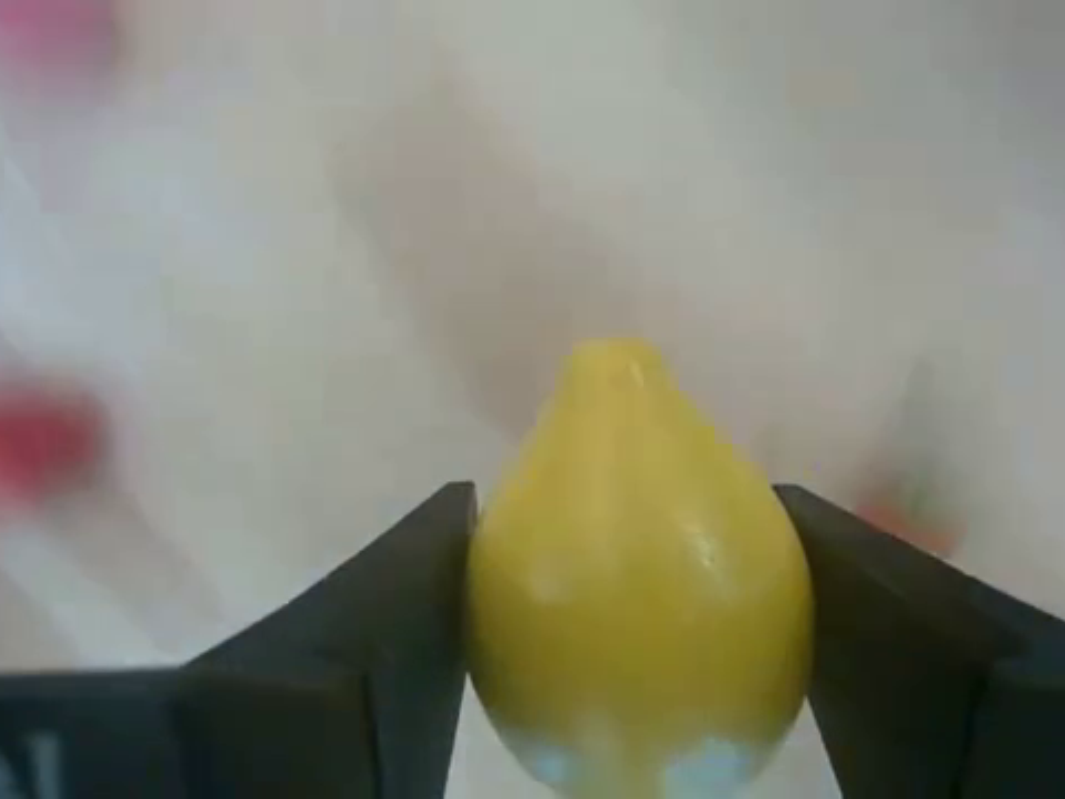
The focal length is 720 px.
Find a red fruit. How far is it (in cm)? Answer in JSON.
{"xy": [12, 436], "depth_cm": 20.8}
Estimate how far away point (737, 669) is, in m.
0.079
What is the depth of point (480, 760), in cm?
20.5
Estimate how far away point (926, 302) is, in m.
0.178
